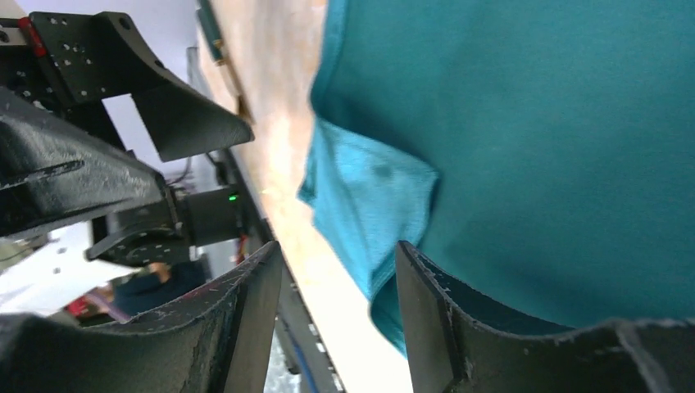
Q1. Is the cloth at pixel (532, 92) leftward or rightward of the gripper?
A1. Right

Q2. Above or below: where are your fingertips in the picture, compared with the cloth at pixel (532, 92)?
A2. Below

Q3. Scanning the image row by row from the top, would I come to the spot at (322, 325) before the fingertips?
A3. No

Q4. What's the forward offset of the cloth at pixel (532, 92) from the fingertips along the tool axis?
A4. Approximately 1.4 centimeters

